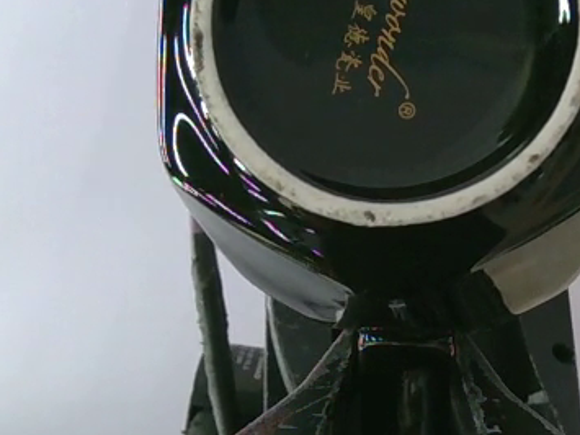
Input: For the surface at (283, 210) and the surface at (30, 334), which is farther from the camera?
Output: The surface at (30, 334).
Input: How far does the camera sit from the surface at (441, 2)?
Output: 3 in.
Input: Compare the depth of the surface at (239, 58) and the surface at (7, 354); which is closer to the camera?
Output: The surface at (239, 58).
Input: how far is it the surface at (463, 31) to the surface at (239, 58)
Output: 1 in.
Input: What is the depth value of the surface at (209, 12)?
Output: 3 in.
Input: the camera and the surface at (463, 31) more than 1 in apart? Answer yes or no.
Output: Yes.
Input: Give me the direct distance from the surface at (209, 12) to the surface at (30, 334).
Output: 27 in.
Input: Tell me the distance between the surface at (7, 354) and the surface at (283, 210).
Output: 28 in.
